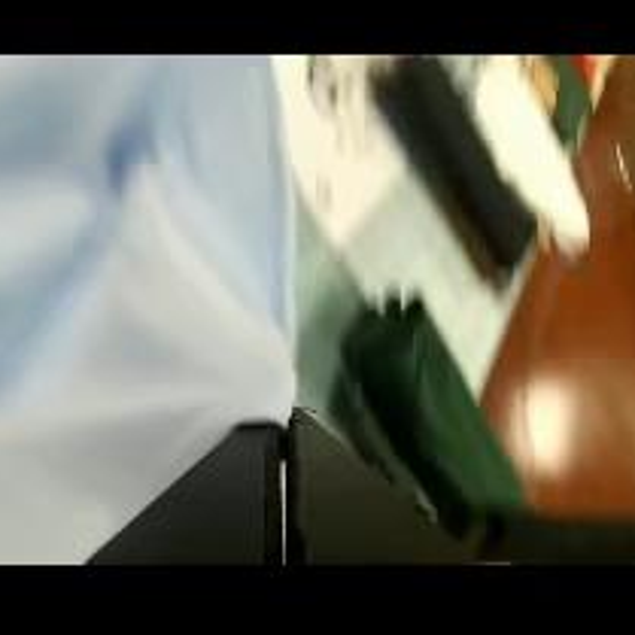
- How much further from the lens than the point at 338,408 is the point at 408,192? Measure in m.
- roughly 0.286 m
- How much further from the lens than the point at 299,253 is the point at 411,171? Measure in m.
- roughly 0.265 m
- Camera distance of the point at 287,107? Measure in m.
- roughly 0.908 m
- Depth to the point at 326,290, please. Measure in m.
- roughly 0.848 m
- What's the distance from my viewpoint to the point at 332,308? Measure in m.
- roughly 0.845 m
